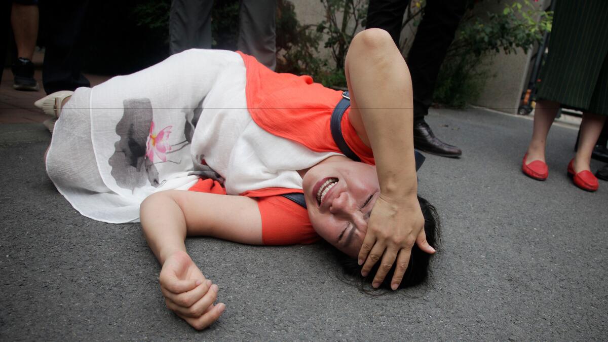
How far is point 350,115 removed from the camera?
3.63 ft

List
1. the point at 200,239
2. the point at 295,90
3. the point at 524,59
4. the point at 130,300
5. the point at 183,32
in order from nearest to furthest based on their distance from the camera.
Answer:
1. the point at 130,300
2. the point at 200,239
3. the point at 295,90
4. the point at 183,32
5. the point at 524,59

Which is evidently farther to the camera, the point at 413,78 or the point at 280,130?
the point at 413,78

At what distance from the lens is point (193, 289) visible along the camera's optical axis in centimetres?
77

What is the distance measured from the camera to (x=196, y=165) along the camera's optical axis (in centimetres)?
145

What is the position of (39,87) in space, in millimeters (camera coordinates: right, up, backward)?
(-1732, 545, -2686)

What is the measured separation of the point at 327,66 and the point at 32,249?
131 inches

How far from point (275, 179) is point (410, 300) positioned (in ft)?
1.62

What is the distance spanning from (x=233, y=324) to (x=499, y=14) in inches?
152

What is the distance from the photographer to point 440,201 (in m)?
1.63

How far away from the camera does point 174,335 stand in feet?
2.47

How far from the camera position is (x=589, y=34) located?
194cm

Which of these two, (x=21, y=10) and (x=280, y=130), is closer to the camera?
(x=280, y=130)

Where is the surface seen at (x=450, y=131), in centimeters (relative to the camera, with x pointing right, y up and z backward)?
(104, 28, -292)

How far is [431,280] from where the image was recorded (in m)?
1.06

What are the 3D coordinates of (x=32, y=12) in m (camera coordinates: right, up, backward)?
(-1.60, 0.93, -2.40)

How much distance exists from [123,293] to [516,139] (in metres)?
2.91

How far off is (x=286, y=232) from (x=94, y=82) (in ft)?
9.26

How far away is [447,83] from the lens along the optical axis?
392 cm

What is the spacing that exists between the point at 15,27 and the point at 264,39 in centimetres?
148

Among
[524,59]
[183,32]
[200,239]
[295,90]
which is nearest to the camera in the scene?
[200,239]

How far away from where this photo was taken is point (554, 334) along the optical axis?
911mm
